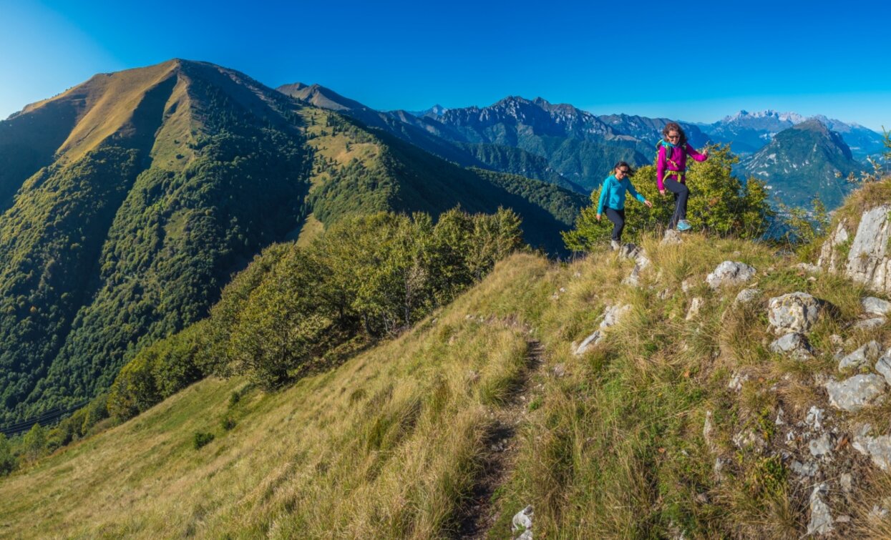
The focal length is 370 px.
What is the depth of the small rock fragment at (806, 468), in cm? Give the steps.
Edges: (790, 467), (818, 469)
Real size: about 28.3 cm
Size in pixels = sqrt((818 - 790)^2 + (469 - 467)^2) = 28 px
Distance = focal length * real size / size in pixels = 370 * 28.3 / 28 = 374.0 cm
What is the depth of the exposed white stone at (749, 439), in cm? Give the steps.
Edges: (733, 437), (765, 444)
Real size: about 36.8 cm
Size in pixels = sqrt((765 - 733)^2 + (444 - 437)^2) = 33 px
Distance = focal length * real size / size in pixels = 370 * 36.8 / 33 = 412.6 cm
